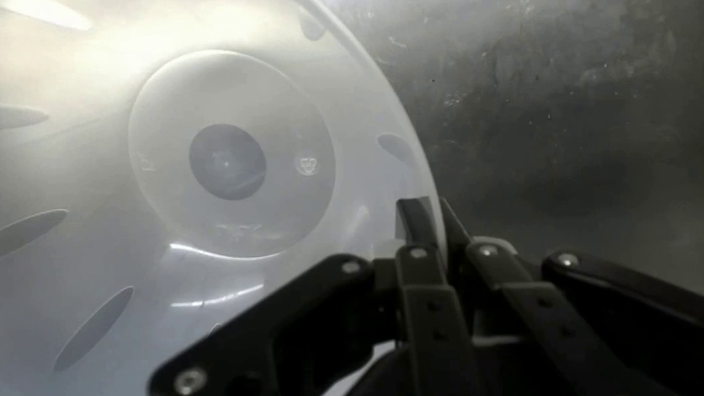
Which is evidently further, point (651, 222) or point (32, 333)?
point (651, 222)

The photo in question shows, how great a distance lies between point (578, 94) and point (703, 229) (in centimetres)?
8.8

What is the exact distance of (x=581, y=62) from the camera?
0.227 meters

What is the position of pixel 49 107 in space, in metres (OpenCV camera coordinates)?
(-0.127, -0.038, 0.199)

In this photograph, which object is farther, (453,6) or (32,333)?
(453,6)

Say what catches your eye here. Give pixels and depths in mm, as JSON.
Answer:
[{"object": "bowl", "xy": [87, 179], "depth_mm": 219}]

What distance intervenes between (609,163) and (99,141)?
0.786 feet

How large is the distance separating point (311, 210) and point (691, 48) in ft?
0.614

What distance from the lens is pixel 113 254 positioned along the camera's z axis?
0.739 feet

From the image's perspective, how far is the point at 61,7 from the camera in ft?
0.560

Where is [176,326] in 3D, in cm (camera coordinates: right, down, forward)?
(-8.1, 5.9, 22.4)

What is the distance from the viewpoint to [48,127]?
203 mm

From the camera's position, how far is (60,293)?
21.0cm

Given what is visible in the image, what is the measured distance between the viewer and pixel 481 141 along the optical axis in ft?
0.792

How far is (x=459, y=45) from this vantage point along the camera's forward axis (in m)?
0.232

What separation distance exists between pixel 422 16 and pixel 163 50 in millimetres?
120

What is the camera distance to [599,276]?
11.5cm
